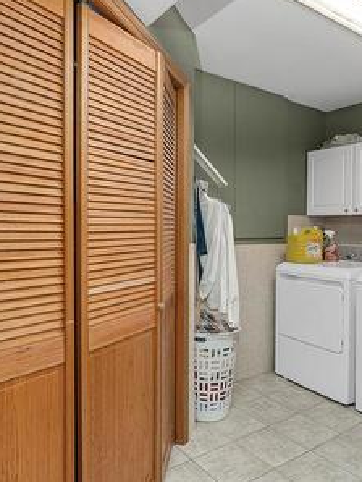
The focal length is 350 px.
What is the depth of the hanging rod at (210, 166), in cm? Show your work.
Endpoints: (192, 146), (227, 186)
Actual size ≈ 38.7 cm
Size in pixels = √((227 − 192)² + (186 − 146)²) = 53 px
Distance from the camera = focal length × actual size ÷ size in pixels = 350 × 38.7 ÷ 53 = 255.6 cm
